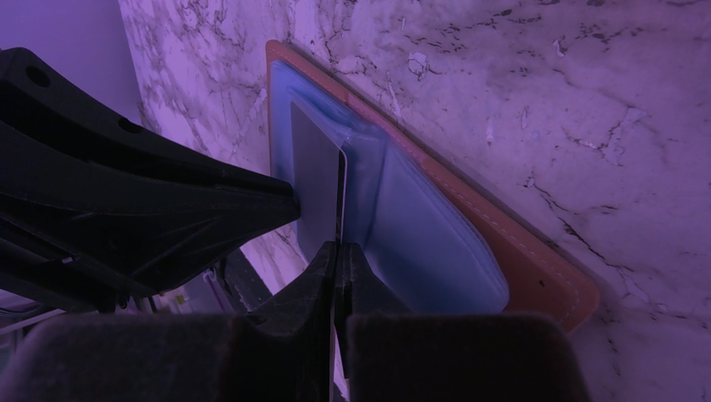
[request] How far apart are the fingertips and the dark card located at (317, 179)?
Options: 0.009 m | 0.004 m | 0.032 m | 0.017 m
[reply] 0.032 m
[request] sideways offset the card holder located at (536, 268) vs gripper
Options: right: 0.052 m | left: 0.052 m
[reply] right: 0.052 m
